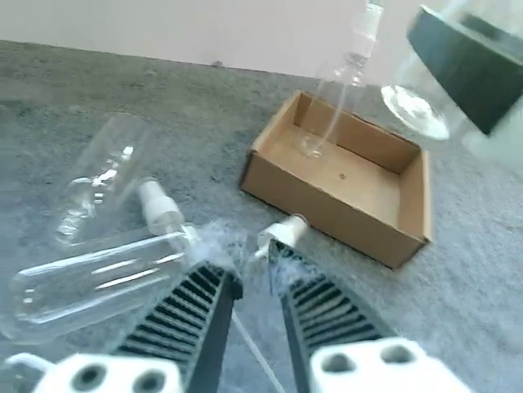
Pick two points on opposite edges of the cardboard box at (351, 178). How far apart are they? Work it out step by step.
Actual size ≈ 15.6 cm
Edge pixels: (262, 132), (430, 220)
Size in pixels = √((430 − 262)² + (220 − 132)²) = 190 px
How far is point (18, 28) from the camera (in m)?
0.372
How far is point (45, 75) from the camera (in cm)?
35.2
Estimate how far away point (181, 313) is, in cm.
9.5
